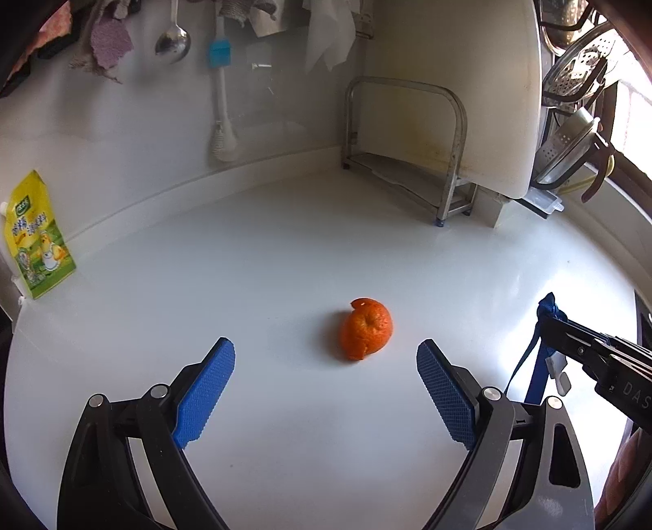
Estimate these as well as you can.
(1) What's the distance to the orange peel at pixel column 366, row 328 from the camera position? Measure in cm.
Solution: ~16 cm
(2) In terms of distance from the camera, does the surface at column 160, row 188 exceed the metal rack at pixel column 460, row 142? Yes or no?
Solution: yes
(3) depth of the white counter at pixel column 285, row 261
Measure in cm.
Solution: ~24 cm
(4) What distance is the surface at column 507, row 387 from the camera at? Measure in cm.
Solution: ~14 cm
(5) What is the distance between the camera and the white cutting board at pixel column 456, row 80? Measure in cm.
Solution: ~19 cm
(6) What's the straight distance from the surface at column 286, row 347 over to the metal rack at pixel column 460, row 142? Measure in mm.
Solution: ~260 mm
